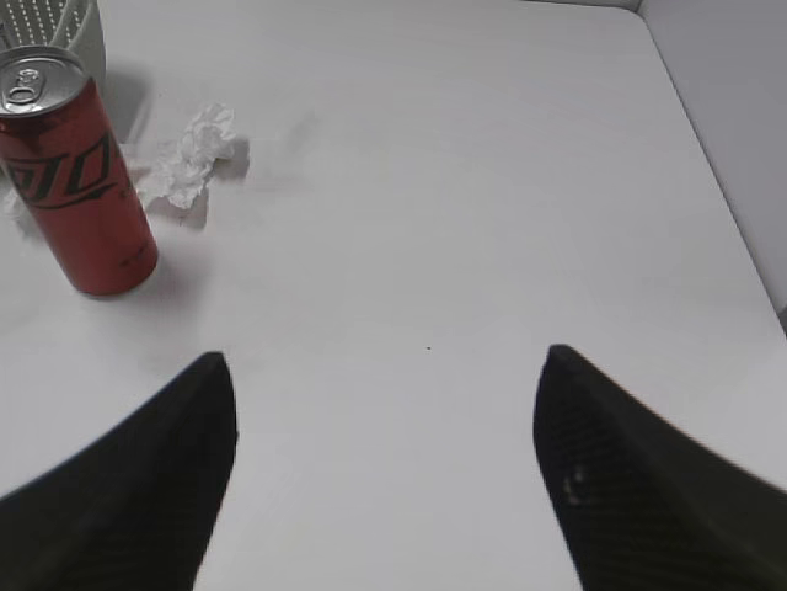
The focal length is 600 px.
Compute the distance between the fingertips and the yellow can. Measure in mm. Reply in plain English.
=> There isn't a yellow can in this view.
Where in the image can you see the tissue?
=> [191, 153]
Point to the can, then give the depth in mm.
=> [78, 166], 300 mm
